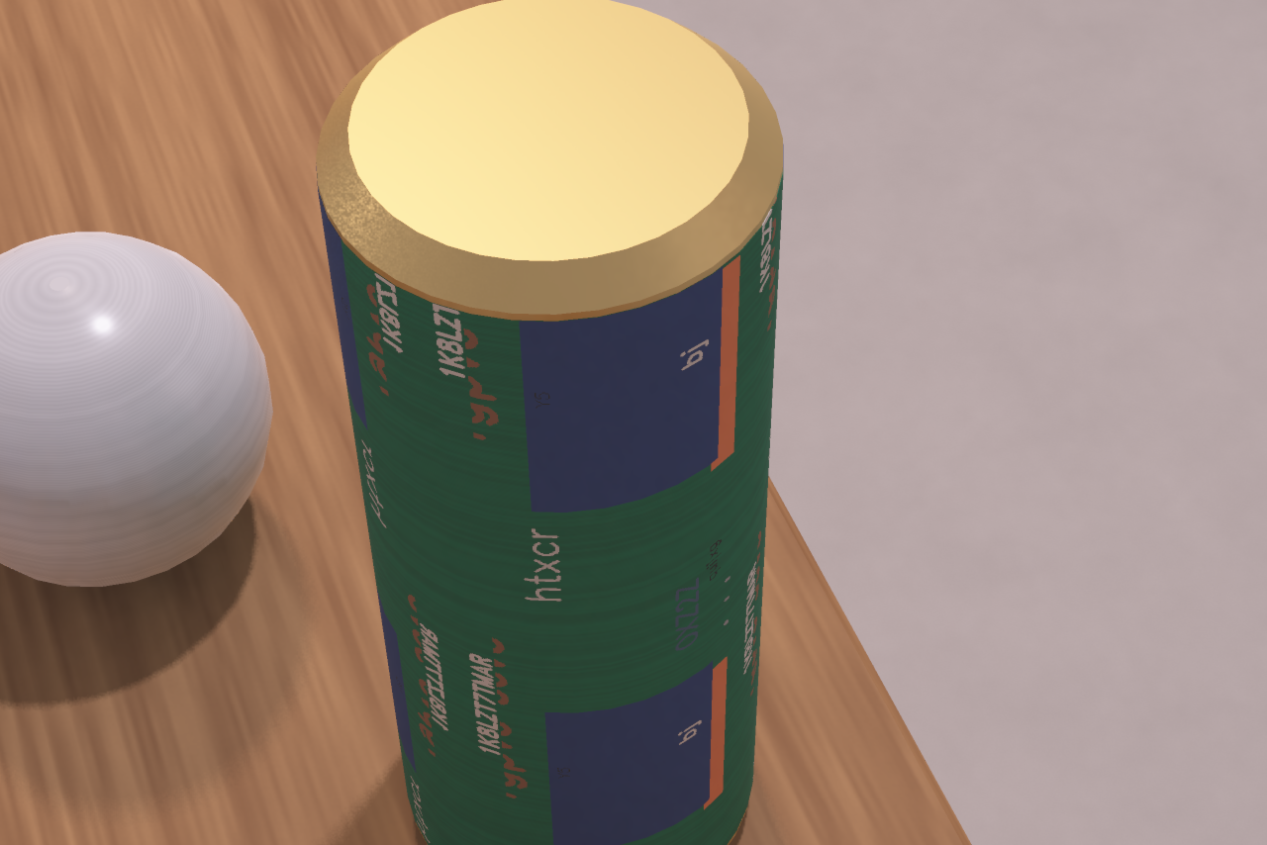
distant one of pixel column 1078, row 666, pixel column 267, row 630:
Pixel column 1078, row 666.
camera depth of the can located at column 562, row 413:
263 mm.
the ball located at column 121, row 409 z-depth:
353 mm.
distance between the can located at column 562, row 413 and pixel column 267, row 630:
138 mm.
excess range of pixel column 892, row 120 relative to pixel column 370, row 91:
1108 mm.
